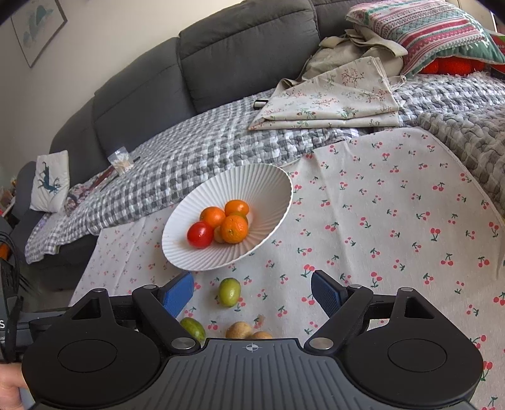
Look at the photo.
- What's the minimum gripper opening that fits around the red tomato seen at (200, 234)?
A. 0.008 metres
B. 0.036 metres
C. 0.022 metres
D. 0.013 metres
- B
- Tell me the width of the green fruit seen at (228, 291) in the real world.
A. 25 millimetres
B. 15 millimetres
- A
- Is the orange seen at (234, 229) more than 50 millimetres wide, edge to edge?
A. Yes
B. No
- B
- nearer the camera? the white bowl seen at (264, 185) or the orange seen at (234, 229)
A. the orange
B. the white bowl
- A
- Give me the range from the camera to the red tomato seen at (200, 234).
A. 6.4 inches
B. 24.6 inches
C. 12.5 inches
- C
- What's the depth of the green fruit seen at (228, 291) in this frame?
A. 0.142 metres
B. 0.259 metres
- B
